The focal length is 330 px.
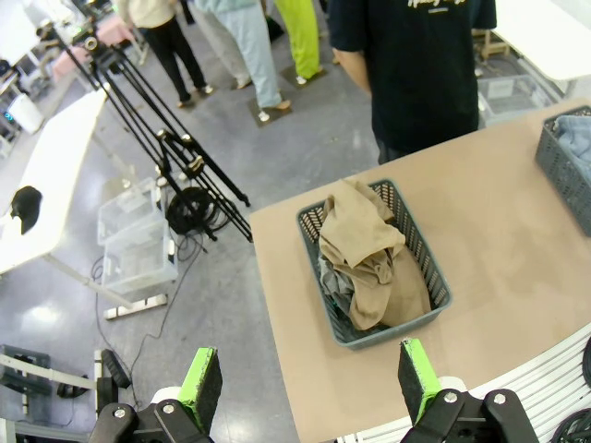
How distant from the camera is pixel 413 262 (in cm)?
62.7

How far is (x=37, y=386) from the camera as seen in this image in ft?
5.155

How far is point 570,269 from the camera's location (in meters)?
0.586

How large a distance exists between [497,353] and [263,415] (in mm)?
1145

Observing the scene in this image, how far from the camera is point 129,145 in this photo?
261.6cm

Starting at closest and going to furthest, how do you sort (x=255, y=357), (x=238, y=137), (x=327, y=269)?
(x=327, y=269) → (x=255, y=357) → (x=238, y=137)

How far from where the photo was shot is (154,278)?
1.720 m

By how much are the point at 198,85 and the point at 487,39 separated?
226.3cm

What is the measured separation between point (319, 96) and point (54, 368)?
103.28 inches

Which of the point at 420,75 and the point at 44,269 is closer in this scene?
the point at 420,75

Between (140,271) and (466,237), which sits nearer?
(466,237)

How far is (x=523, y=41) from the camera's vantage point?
0.937 m

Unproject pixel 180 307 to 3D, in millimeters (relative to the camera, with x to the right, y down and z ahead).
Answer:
(-613, 444, 1726)

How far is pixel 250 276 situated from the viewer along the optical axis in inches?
67.12

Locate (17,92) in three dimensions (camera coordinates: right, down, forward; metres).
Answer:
(-3.549, -1.719, 2.995)

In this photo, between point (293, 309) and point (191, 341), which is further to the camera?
point (191, 341)

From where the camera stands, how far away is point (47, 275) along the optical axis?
84.53 inches

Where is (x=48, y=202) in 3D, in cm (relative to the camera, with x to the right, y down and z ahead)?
(-107.7, -10.5, 120.1)

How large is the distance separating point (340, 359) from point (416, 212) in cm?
37.6

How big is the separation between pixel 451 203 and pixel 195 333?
4.583 ft

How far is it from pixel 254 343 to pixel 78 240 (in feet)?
5.534

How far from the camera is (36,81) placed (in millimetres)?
3158

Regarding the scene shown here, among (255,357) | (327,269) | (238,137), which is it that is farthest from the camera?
(238,137)
